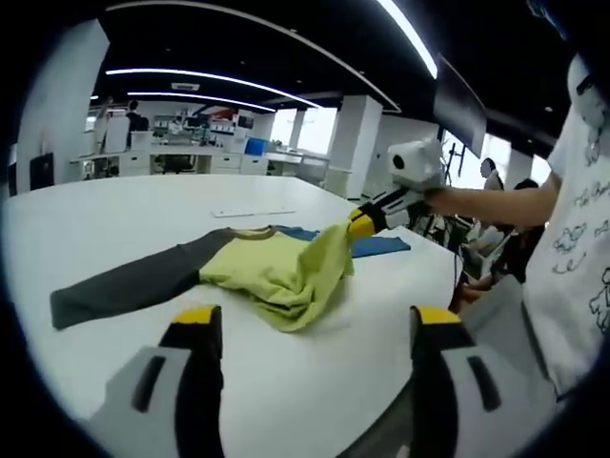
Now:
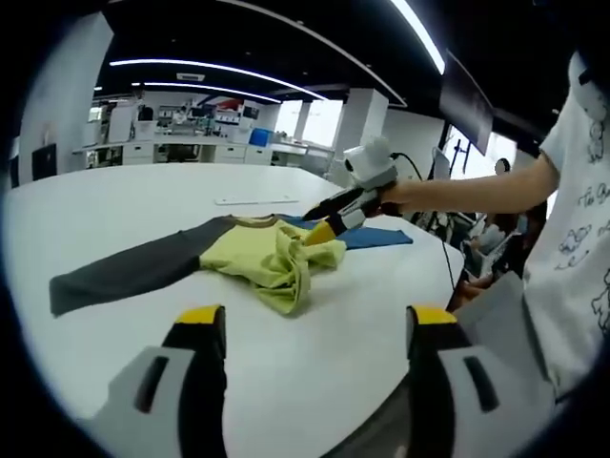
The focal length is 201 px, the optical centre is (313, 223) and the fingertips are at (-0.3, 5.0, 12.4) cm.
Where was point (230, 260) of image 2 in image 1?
[230, 273]
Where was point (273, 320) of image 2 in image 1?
[275, 335]
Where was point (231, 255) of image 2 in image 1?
[231, 268]
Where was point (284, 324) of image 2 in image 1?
[287, 339]
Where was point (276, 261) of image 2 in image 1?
[277, 274]
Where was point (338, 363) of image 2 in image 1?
[342, 374]
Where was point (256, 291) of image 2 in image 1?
[258, 305]
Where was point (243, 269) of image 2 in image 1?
[244, 283]
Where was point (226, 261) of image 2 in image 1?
[226, 276]
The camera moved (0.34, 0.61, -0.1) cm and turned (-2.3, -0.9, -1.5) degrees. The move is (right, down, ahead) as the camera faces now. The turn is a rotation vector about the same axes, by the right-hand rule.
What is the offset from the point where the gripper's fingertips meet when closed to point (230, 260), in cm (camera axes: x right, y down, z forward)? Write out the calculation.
In image 1: (230, 273)
Lens distortion: small
Corrected for the turn = (230, 273) rotated by (2.3, 0.9, 1.5) degrees = (233, 262)
Shift in x = 233 - 230 = 3 px, too small to triangulate
Depth ≈ 29.9 cm
Right of the camera ≈ -13.3 cm
Down from the camera ≈ 5.9 cm
Offset = (right, down, depth) - fingertips = (-13.3, 5.9, 29.9) - (-0.3, 5.0, 12.4) = (-13.0, 0.9, 17.5) cm
Between the fingers? no
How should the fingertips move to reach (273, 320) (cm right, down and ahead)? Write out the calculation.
In image 1: (275, 335)
Lens distortion: too large to triangulate
Depth ≈ 24.6 cm
Right of the camera ≈ -5.4 cm
Down from the camera ≈ 13.1 cm
Offset = (right, down, depth) - fingertips = (-5.4, 13.1, 24.6) - (-0.3, 5.0, 12.4) = (-5.1, 8.1, 12.2) cm
Between the fingers? no
